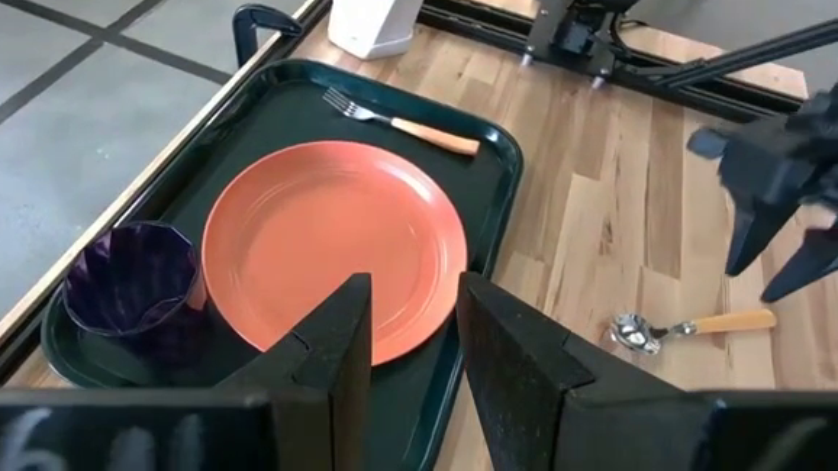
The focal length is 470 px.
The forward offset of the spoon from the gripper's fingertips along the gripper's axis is 11 inches.
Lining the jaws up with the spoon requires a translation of 9 inches right and 8 inches down.
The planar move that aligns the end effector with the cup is 8 inches left and 6 inches down.
